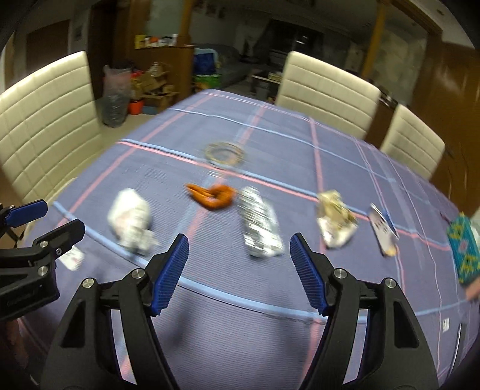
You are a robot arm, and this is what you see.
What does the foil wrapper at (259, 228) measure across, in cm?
3.8 centimetres
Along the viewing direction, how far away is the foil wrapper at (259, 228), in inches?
7.1 inches
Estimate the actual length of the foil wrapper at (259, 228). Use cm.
8.2 centimetres
